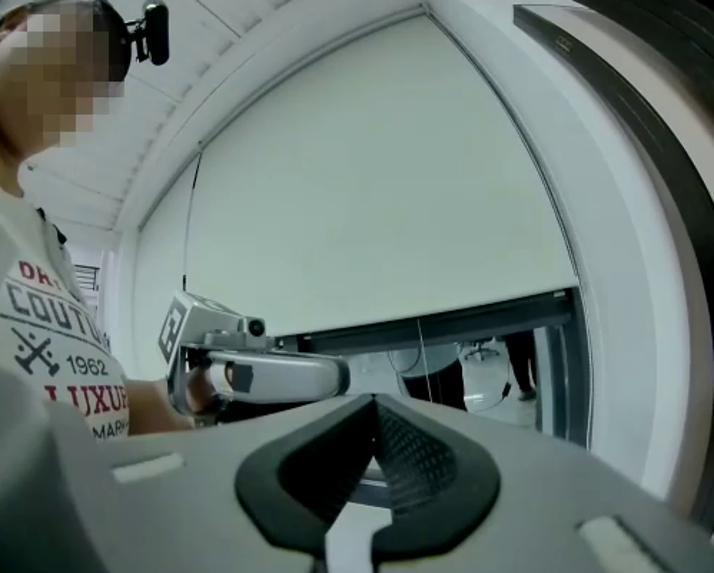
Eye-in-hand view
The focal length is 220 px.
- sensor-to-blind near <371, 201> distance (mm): 684
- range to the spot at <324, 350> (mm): 754
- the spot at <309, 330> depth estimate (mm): 742
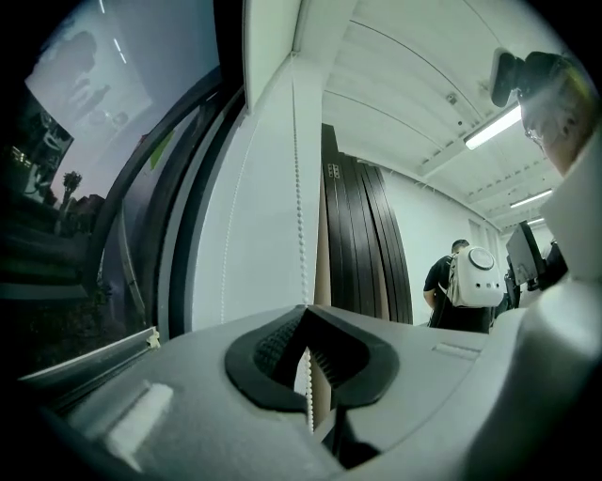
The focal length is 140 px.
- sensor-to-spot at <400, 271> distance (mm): 515
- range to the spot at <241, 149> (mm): 314
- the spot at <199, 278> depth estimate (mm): 241
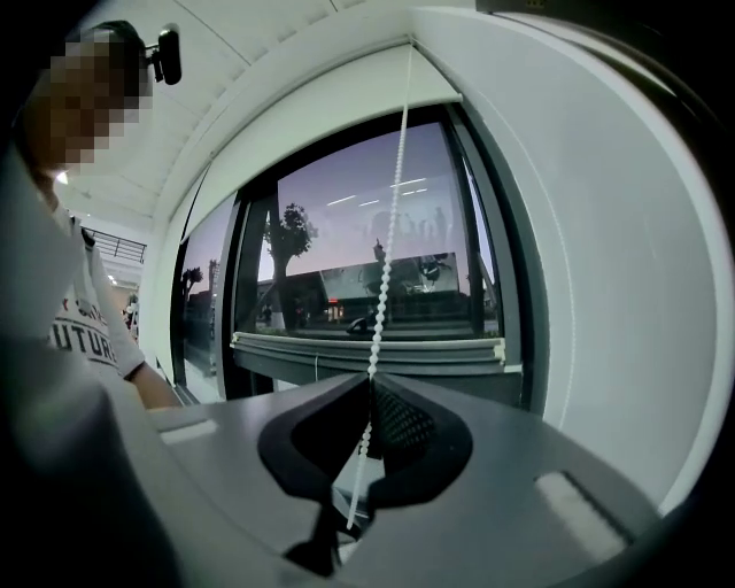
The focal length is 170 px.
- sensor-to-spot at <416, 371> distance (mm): 302
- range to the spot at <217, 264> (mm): 570
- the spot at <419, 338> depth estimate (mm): 336
